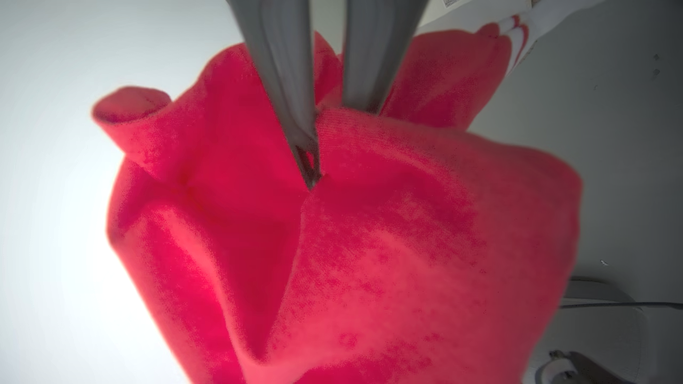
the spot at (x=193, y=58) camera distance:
48.8 cm
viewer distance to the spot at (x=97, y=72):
39.0 cm
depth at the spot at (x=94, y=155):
38.8 cm
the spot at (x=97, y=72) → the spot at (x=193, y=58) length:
15.4 cm
